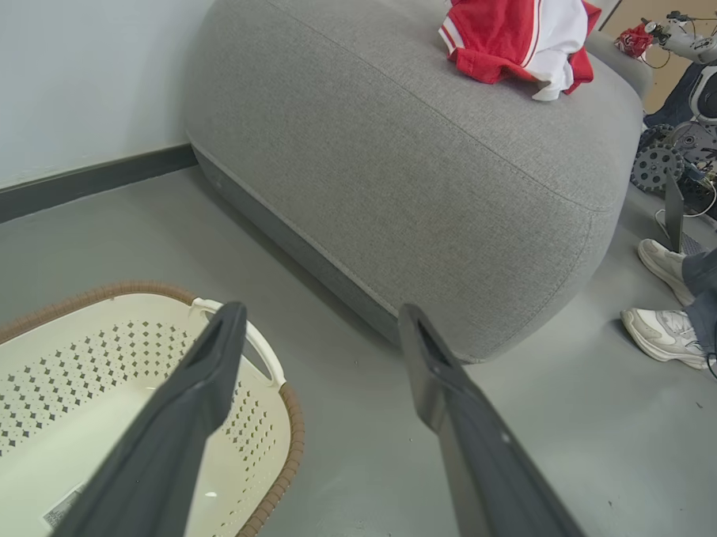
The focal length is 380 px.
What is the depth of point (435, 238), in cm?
40.7
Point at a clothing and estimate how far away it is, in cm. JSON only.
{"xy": [517, 40], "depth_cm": 39.0}
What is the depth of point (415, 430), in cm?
53.4
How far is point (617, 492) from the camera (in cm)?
56.9
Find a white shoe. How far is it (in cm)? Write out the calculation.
Position in the image: (661, 330)
Edges: (662, 360), (665, 311)
Apparent size = √((665 − 662)² + (360 − 311)²) = 49 px
True size ≈ 10.8 cm
Distance = focal length × true size ÷ apparent size = 380 × 10.8 ÷ 49 = 83.8 cm
